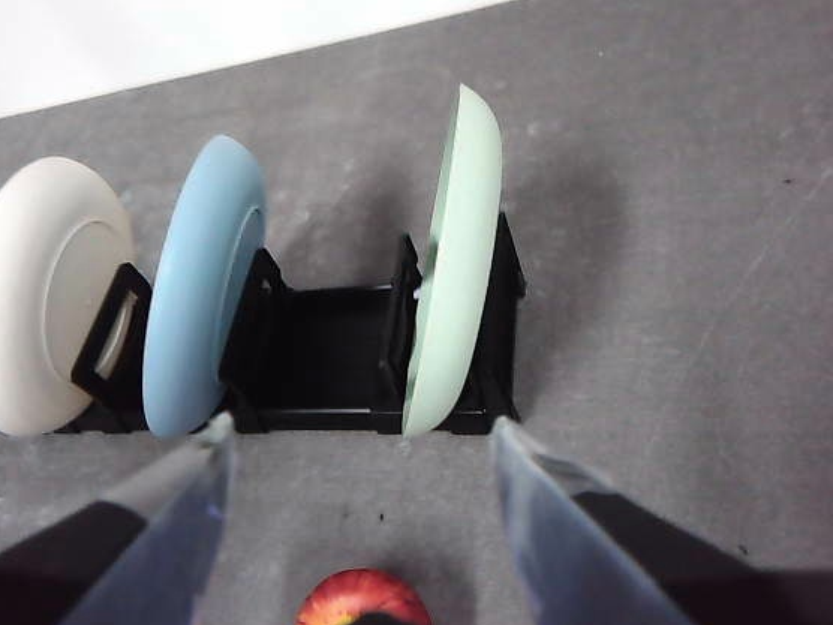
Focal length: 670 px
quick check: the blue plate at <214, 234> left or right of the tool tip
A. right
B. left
B.
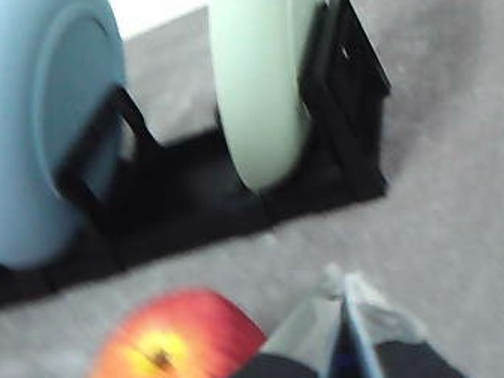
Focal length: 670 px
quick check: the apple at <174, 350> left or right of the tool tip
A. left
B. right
A.
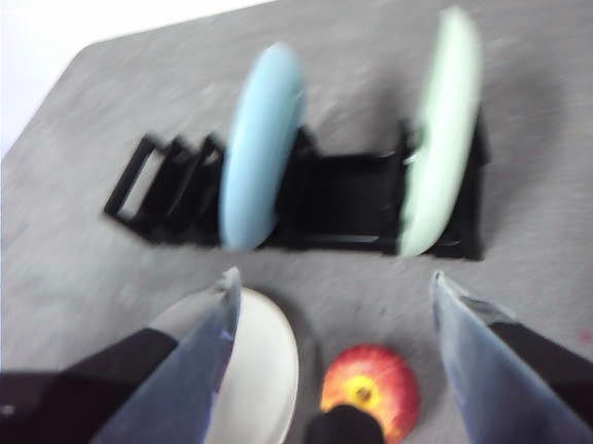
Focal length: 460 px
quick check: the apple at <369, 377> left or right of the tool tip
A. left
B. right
B.
